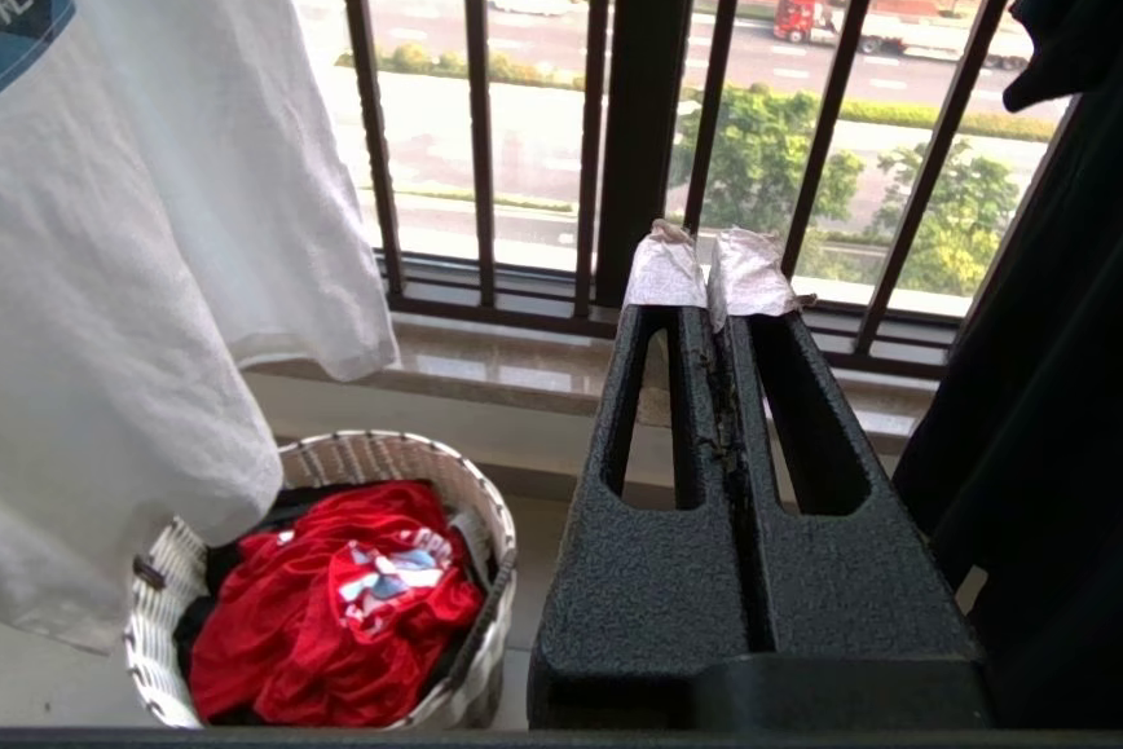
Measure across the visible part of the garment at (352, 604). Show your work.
Actual span ~ 25.7 cm
Opposite edges: (215, 604), (480, 604)
Span in the image = 480 - 215 = 265 px
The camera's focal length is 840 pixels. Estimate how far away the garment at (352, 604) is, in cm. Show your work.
Depth = focal length * actual span / span in the image = 840 * 25.7 / 265 = 81.5 cm
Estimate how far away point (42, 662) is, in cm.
113.9
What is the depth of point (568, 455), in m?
1.27
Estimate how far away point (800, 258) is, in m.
1.07
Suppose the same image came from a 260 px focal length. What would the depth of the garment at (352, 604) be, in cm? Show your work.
Depth = focal length * actual span / span in the image = 260 * 25.7 / 265 = 25.2 cm
